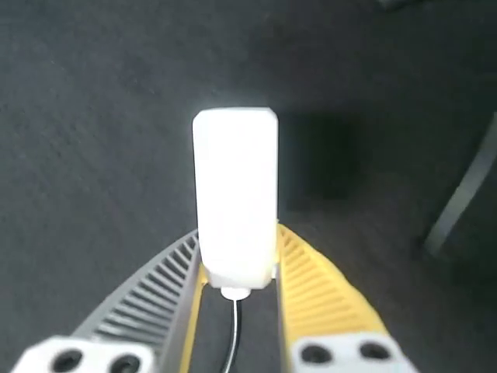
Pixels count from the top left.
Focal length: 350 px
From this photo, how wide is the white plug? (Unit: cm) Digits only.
2.2

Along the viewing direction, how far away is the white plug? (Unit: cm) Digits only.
9.5

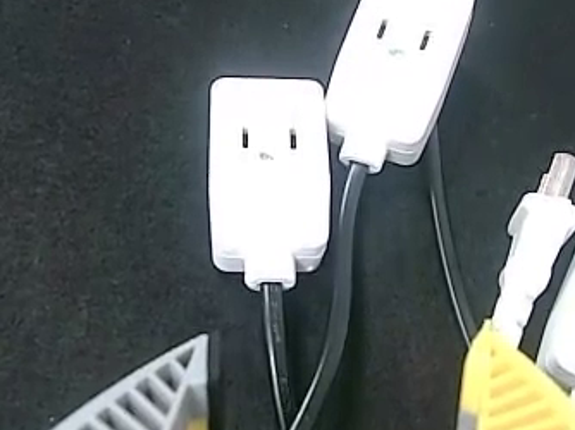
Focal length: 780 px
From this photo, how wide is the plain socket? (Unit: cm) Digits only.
3.0

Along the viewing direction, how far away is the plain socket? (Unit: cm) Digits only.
19.0

